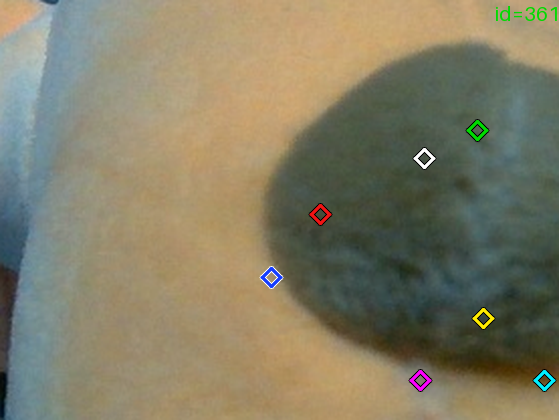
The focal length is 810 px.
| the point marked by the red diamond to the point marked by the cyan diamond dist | 2 centimeters |
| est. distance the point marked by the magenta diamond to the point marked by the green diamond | 2 centimeters |
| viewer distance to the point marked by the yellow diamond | 6 centimeters |
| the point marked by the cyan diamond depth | 6 centimeters |
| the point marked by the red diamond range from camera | 7 centimeters |
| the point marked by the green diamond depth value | 6 centimeters |
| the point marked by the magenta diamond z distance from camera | 6 centimeters |
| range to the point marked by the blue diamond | 7 centimeters |
